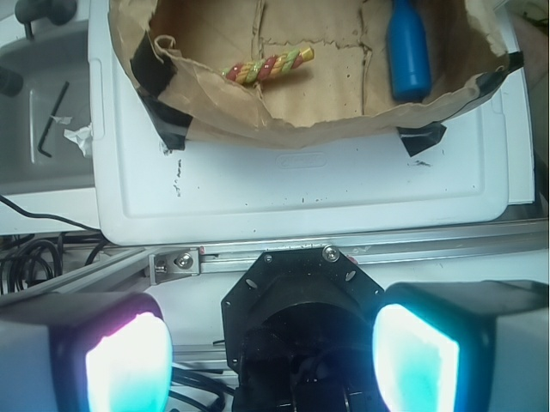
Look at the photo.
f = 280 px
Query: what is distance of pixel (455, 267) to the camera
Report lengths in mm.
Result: 269mm.
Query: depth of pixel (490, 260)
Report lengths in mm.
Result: 268mm.
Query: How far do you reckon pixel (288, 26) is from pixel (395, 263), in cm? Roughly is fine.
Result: 26cm.
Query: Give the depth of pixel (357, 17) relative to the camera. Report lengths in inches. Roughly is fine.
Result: 11in.
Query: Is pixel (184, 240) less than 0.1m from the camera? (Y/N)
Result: N.
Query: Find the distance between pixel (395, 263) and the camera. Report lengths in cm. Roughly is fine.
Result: 27cm.
